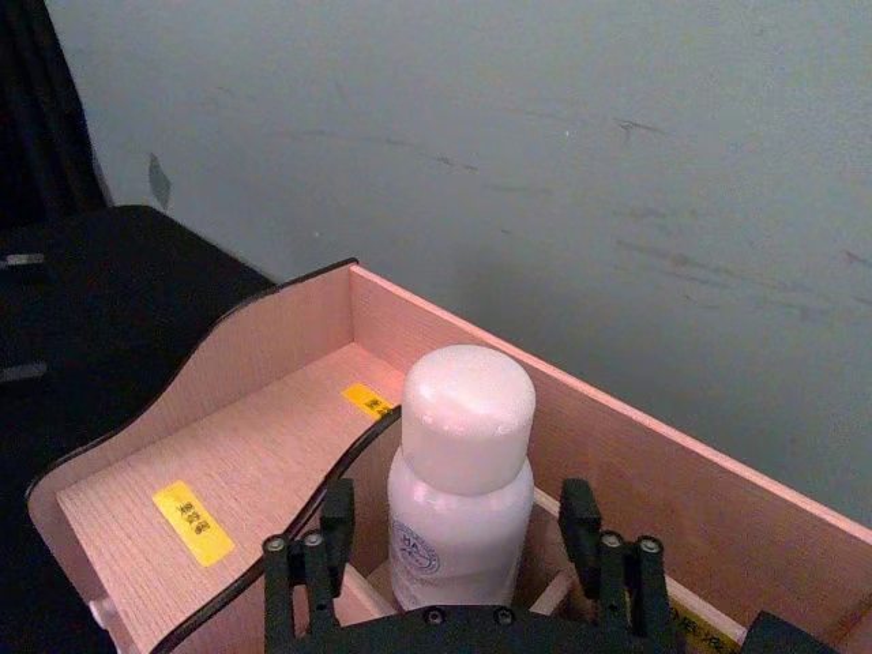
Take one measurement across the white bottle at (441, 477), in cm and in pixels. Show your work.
Physical size ≈ 4.2 cm
Edges: (388, 477), (532, 479)
Size in the image = √((532 - 388)² + (479 - 477)²) = 144 px
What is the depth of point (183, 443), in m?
0.264
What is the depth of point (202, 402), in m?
0.274
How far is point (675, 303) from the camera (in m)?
0.283
